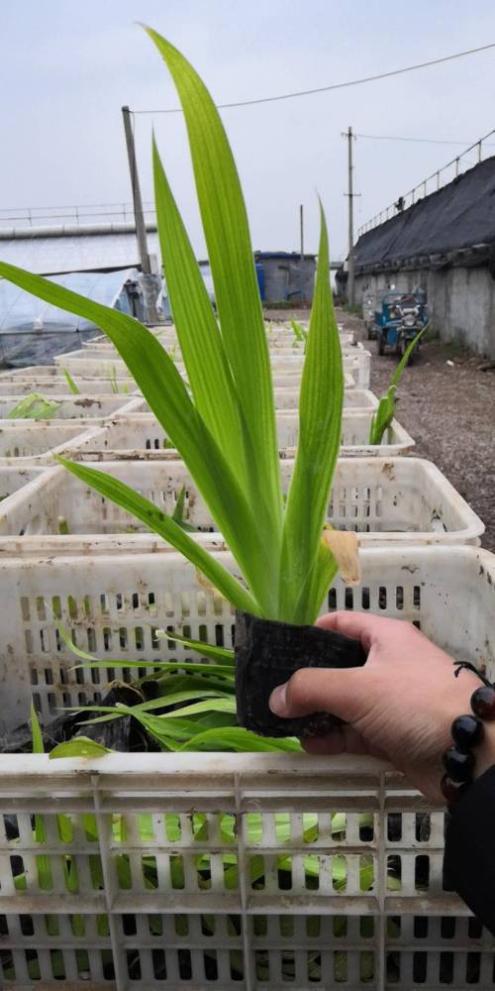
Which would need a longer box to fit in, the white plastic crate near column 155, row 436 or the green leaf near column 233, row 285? white plastic crate
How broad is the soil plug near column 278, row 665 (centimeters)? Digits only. 9.5
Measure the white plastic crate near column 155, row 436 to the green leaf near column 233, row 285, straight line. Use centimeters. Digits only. 83.9
